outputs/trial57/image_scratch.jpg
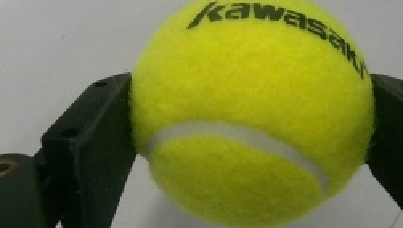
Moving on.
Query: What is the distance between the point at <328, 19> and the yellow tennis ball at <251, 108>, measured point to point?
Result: 4 centimeters
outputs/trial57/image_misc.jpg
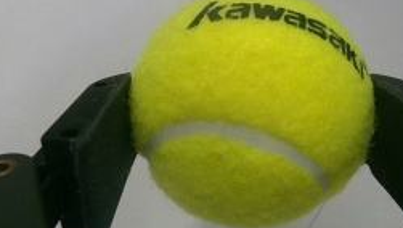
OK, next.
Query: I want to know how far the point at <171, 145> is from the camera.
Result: 9 centimeters
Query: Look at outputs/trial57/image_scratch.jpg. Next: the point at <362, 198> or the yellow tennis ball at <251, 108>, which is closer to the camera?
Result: The yellow tennis ball at <251, 108>
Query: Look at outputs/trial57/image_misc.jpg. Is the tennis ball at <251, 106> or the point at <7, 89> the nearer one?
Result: The tennis ball at <251, 106>
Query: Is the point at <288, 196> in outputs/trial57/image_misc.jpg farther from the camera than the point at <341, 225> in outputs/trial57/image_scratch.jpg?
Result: No
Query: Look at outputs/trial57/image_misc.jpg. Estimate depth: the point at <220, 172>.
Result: 9 centimeters
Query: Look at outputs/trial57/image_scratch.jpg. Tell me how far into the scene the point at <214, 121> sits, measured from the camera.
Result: 8 centimeters
